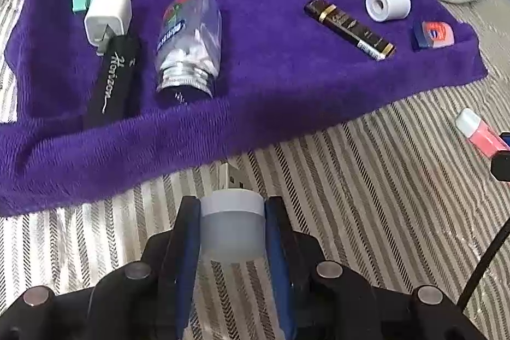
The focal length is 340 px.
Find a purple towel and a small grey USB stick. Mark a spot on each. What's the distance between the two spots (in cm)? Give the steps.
Purple towel: at (263, 4), depth ≈ 25.8 cm
Small grey USB stick: at (231, 234), depth ≈ 10.6 cm
Difference in the image plane ≈ 13.3 cm
Depth difference = 25.8 - 10.6 = 15.2 cm
Distance = √(difference in the image plane² + depth difference²) = √(13.3² + 15.2²) = 20.2 cm
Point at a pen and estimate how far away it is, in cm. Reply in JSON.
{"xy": [481, 135], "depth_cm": 16.0}
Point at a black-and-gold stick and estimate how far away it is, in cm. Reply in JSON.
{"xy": [348, 29], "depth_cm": 23.9}
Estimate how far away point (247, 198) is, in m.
0.112
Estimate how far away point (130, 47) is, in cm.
19.8
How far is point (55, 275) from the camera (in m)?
0.133
